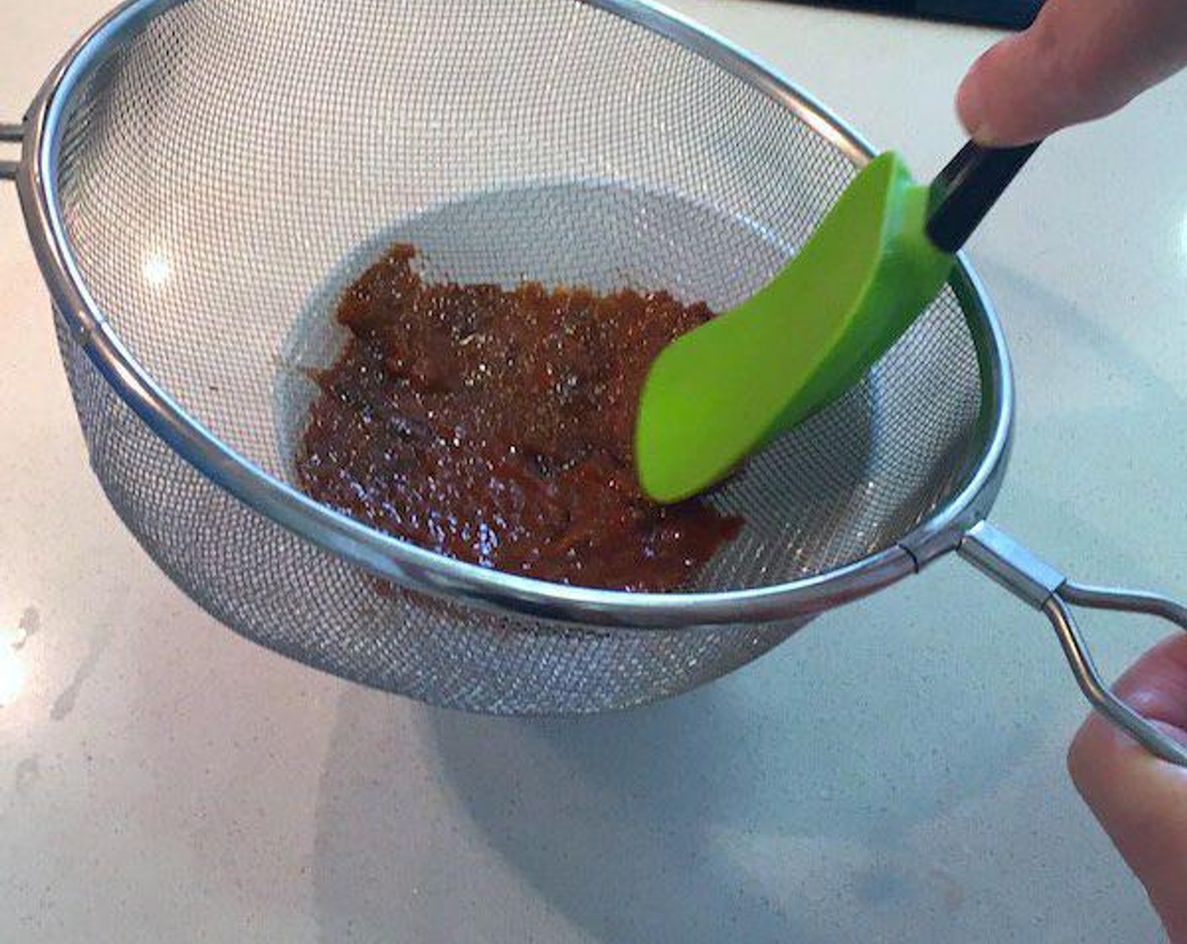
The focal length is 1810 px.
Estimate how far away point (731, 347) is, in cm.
43.1
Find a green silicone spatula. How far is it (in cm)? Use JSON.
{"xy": [813, 321], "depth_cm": 40.2}
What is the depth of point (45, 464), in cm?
45.7
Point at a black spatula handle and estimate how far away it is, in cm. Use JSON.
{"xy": [971, 190], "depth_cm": 36.6}
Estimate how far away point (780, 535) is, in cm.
44.4
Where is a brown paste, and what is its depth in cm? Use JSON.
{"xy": [503, 427], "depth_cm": 45.1}
